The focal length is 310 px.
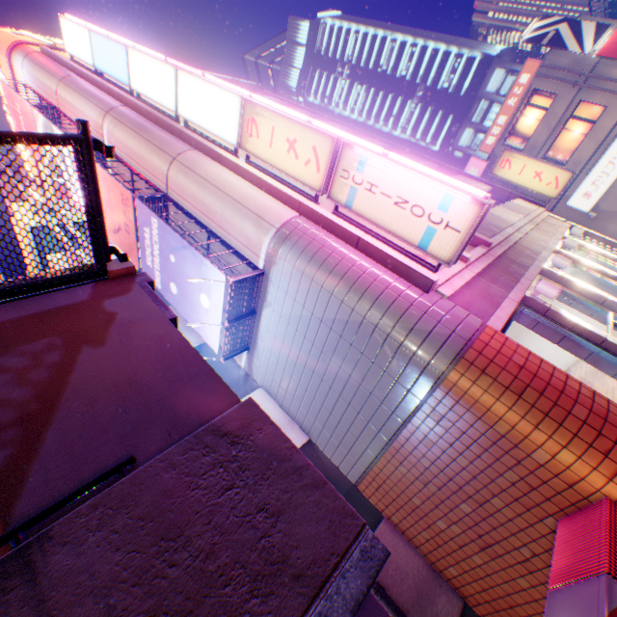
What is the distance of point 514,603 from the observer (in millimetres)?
5688

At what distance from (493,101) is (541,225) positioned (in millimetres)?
44610

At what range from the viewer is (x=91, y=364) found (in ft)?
7.26

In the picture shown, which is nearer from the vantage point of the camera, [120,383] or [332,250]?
[120,383]

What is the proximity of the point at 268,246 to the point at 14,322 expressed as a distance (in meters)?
5.21

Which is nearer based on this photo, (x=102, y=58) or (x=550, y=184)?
(x=102, y=58)

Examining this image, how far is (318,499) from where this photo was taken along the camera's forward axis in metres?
1.78

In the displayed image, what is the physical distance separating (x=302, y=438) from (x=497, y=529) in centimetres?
461

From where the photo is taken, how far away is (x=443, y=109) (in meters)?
49.3

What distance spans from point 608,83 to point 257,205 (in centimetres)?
2594

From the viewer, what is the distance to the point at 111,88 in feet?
37.7

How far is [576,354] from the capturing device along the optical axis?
6.86 metres

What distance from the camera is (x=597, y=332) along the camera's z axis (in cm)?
660

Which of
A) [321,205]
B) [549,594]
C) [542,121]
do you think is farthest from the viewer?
[542,121]

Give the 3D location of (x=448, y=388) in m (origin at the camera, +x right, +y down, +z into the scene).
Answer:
(2.35, 1.35, 5.17)

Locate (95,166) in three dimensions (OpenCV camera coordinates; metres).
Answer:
(-1.69, -1.13, 2.45)

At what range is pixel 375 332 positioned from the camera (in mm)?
5816

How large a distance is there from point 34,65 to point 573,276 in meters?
24.4

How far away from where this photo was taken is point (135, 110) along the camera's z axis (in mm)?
10805

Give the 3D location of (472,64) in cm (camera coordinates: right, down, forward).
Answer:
(2406, -3577, 4516)

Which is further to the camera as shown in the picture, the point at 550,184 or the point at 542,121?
the point at 542,121

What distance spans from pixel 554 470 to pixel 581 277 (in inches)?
370

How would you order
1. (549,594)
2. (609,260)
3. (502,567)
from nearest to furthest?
(549,594) < (502,567) < (609,260)
